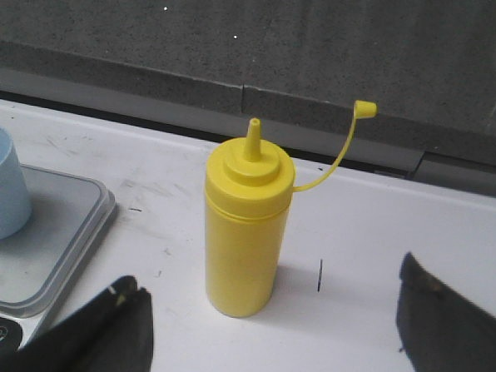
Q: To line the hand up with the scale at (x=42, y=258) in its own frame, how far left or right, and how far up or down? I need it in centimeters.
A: It's 19.3 centimeters left and 10.7 centimeters down in the gripper's frame.
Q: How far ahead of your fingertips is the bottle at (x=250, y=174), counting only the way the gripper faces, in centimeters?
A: The bottle at (x=250, y=174) is 14.4 centimeters ahead.
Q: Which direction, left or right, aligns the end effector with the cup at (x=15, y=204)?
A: Left, I think.
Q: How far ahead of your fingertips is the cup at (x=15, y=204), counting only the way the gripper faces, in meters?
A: Approx. 0.218 meters.
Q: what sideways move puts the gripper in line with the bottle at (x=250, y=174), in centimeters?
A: It comes to 1.2 centimeters left.
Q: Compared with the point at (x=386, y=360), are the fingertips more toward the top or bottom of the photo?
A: The fingertips are nearer the top of the photo than the point at (x=386, y=360).
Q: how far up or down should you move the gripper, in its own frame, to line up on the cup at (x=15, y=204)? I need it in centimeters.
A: In the tool frame, the vertical correction needed to align with the cup at (x=15, y=204) is 6.1 centimeters down.
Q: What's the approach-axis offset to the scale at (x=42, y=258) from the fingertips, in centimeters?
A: Roughly 20.9 centimeters.
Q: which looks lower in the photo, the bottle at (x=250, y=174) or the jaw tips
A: The jaw tips are lower in the photo.
